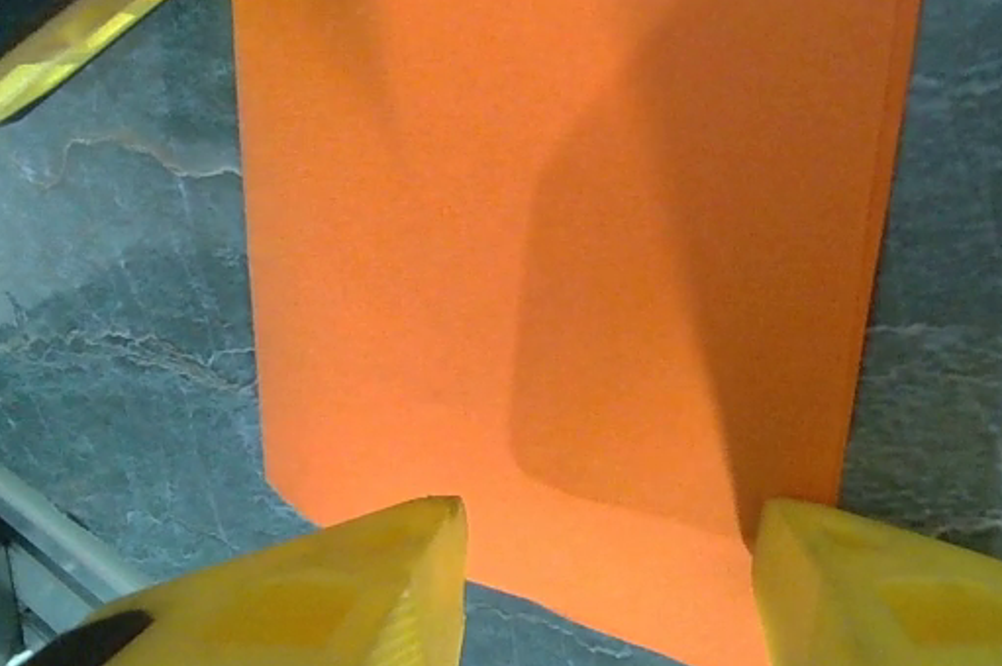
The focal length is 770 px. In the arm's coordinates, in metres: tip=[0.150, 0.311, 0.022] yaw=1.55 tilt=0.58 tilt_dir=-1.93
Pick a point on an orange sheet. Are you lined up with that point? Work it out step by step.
Orange sheet: at (575, 38)
Where the gripper would land: (649, 502)
Offset right in the picture ≈ -0.009 m
Offset up in the picture ≈ 0.059 m
Picture right, in the arm's axes = (cos(yaw), sin(yaw)) = (cos(1.55), sin(1.55)) = (0.021, 1.000)
Picture up, in the arm's axes = (-sin(yaw), cos(yaw)) = (-1.000, 0.021)
Move = offset right × picture right + offset up × picture up = -0.009 × (0.021, 1.000) + 0.059 × (-1.000, 0.021) = (-0.059, -0.008) m
Goal = tip + move = (0.150, 0.311) + (-0.059, -0.008) = (0.091, 0.303) m
Length of the move = √((-0.059)² + (-0.008)²) = 0.060 m
Lined up (within 0.02 m)? 0.060 ≥ 0.02, so no
